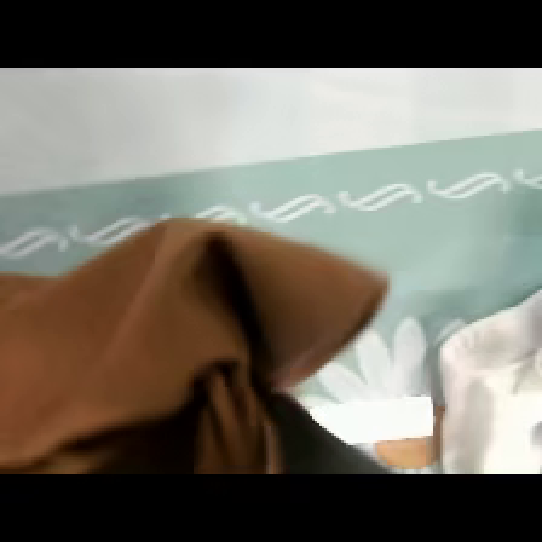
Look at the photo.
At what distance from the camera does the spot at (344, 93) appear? The camera is 8.8 in from the spot at (344, 93).
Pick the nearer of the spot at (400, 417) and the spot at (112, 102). The spot at (112, 102).
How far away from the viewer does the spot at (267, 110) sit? The spot at (267, 110) sits about 8.8 in away.
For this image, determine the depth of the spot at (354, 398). About 10.7 in.
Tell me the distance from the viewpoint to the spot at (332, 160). 9.2 in.
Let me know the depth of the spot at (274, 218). It's about 9.4 in away.
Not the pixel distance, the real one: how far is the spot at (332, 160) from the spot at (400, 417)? I get 5.2 in.
